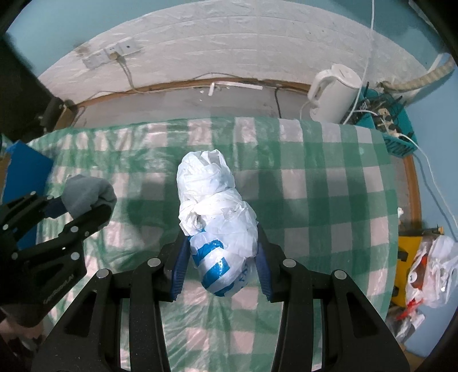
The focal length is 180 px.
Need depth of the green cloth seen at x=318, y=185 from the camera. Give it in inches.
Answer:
Estimated at 7.6 in.
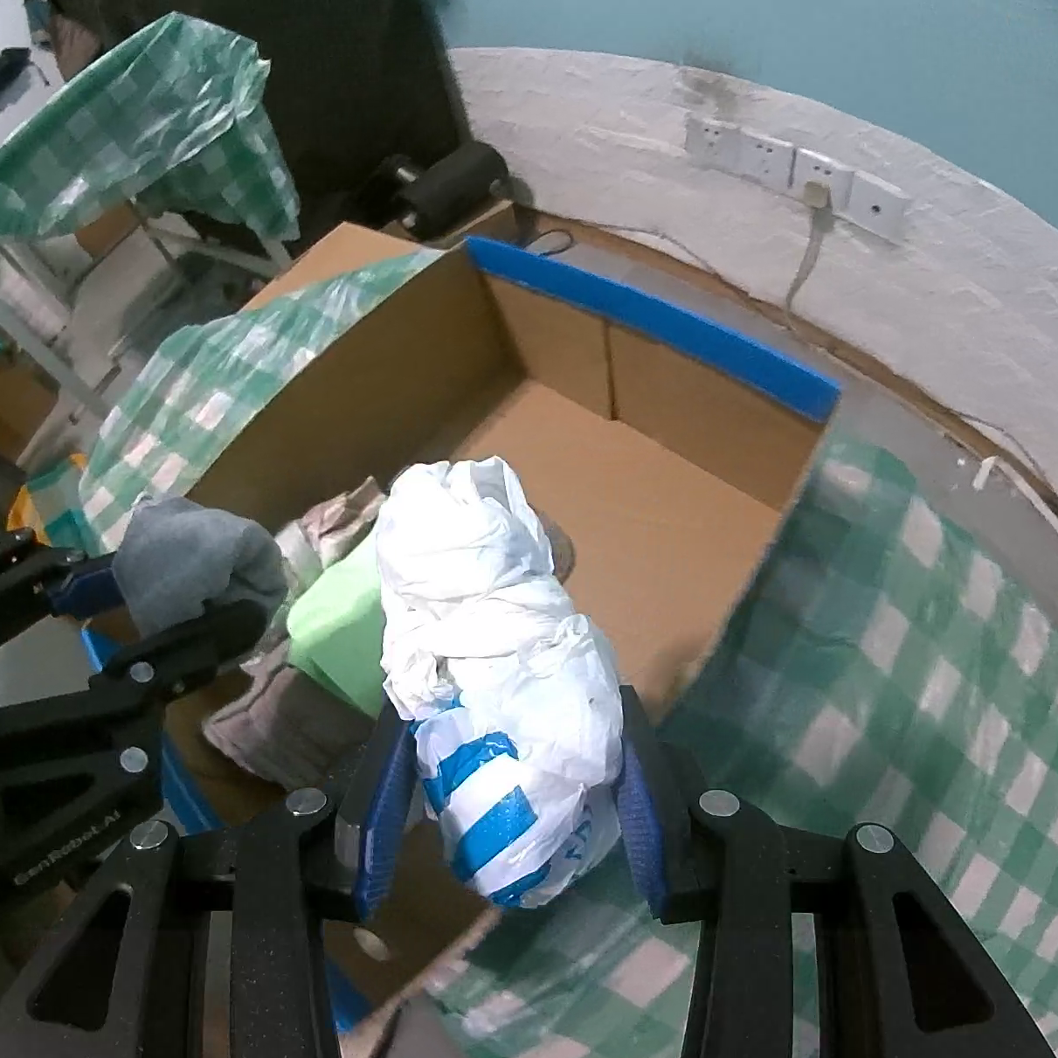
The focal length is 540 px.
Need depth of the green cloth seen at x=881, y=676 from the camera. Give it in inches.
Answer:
Estimated at 8.9 in.
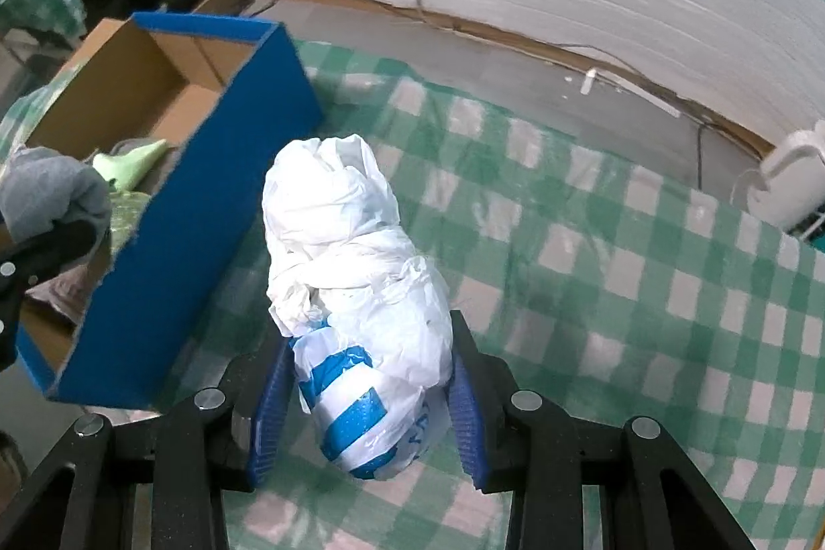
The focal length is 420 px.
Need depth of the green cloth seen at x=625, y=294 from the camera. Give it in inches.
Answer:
Estimated at 10.6 in.
